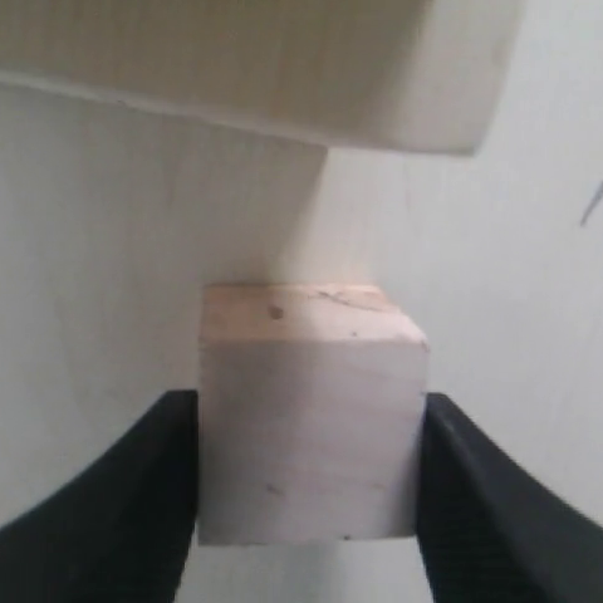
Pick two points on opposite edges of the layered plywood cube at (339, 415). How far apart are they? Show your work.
Physical size ≈ 3.7 cm
Opposite edges: (199, 415), (421, 416)
Size in pixels = √((421 − 199)² + (416 − 415)²) = 222 px
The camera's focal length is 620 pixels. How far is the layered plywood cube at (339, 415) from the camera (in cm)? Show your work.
Distance = focal length × physical size ÷ size in pixels = 620 × 3.7 ÷ 222 = 10.3 cm
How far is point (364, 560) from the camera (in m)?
0.159
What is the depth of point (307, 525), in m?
0.105
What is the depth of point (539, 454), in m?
0.160
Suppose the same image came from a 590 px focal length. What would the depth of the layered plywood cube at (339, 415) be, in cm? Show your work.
Distance = focal length × physical size ÷ size in pixels = 590 × 3.7 ÷ 222 = 9.8 cm
